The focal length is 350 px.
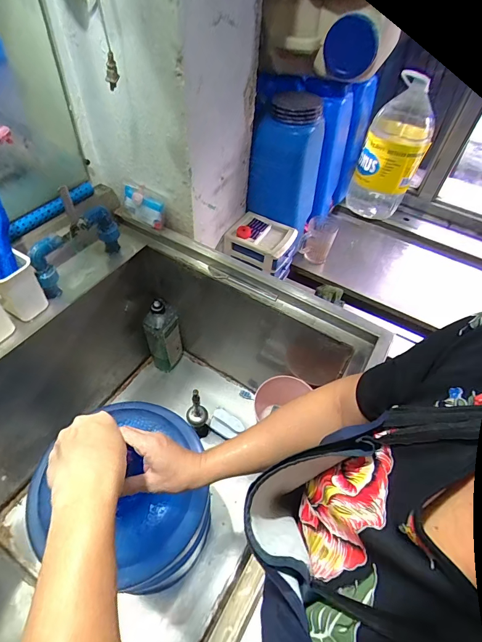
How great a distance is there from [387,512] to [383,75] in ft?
3.866

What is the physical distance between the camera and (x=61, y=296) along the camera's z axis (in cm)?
70.5

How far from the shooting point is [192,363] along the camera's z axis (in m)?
1.030

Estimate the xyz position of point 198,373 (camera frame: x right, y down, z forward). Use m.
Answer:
(-0.124, 0.152, 1.023)

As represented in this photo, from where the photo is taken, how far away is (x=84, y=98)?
665 mm

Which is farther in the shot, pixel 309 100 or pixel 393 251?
pixel 393 251

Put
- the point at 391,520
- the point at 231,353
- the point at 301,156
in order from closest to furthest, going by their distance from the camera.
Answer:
the point at 391,520 < the point at 301,156 < the point at 231,353

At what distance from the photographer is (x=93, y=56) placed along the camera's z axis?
0.600m

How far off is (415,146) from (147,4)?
2.907ft

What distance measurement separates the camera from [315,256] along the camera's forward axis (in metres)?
1.061

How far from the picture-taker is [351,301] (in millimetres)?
1012

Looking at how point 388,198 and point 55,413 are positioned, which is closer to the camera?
point 55,413

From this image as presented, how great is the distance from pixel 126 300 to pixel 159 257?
0.499 feet

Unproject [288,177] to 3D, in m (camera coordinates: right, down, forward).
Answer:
(0.126, -0.384, 0.937)

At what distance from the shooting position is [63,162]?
2.464ft

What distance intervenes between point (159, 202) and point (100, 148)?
166 mm

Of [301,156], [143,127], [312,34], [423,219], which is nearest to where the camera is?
[143,127]

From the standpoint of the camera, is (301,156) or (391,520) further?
(301,156)

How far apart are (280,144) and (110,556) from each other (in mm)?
858

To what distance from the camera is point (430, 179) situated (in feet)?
3.905

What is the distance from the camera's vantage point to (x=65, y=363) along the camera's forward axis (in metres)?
0.851

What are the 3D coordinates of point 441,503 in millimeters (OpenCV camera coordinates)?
(122, 111, 213)

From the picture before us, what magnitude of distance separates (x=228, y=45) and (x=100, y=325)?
647 mm
